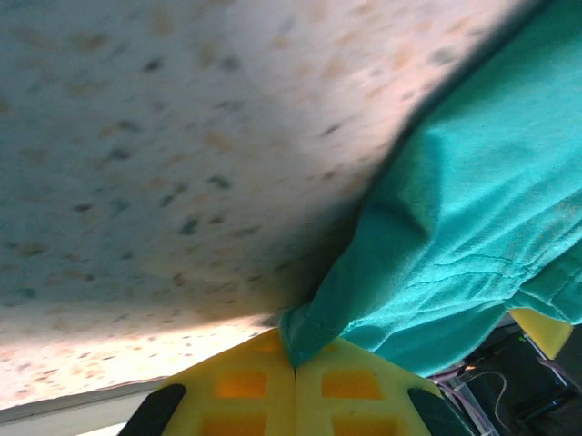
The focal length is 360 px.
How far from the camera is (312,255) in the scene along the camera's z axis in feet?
0.280

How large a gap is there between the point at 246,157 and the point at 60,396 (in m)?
0.086

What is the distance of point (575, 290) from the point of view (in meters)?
0.171

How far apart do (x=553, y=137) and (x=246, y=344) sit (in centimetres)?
8.0

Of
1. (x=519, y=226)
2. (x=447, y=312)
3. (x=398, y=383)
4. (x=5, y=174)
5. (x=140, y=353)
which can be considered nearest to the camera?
(x=5, y=174)

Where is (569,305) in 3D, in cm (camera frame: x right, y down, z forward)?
(13.8, 4.4, 17.3)

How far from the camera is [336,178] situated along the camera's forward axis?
0.066 m

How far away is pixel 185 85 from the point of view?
0.041 metres

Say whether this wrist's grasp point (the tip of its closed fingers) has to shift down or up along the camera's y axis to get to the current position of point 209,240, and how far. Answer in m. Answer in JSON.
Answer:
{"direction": "up", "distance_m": 0.030}

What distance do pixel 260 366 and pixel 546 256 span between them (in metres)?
0.148

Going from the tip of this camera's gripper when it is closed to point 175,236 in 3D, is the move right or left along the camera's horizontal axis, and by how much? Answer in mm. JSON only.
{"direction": "left", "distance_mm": 21}

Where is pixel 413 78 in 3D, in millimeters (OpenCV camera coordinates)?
(19, -21, 54)

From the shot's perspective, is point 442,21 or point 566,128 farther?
point 566,128

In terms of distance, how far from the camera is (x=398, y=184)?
70 millimetres

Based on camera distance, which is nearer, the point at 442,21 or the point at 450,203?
the point at 442,21

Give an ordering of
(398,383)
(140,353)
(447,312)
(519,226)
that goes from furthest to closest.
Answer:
1. (447,312)
2. (519,226)
3. (140,353)
4. (398,383)

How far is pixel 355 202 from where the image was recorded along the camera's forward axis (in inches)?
2.93

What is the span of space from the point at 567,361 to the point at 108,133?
0.836 ft

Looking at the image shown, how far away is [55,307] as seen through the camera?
0.206 feet

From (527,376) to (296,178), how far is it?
438 mm

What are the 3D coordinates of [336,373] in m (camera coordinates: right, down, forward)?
(0.009, 0.031, 0.070)

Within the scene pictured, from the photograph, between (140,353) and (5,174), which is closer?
(5,174)

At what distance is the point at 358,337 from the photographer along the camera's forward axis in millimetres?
117

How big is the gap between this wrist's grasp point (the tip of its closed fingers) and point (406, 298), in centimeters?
4.1

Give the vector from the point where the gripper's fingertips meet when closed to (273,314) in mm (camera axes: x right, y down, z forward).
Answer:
(-6, -6, 11)

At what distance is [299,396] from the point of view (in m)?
0.060

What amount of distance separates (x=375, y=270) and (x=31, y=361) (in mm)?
75
